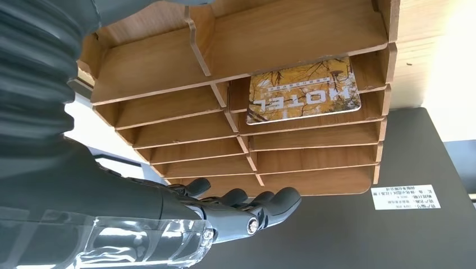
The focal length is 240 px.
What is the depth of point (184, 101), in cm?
18.0
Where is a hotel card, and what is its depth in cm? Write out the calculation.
Pixel: (306, 90)
Opposite edges: (249, 97), (355, 83)
Size in pixels = sqrt((355 - 249)^2 + (97 - 83)^2) = 107 px
Physical size ≈ 5.2 cm
Distance = focal length * physical size / size in pixels = 240 * 5.2 / 107 = 11.7 cm
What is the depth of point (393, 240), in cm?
25.7
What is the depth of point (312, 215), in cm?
30.6
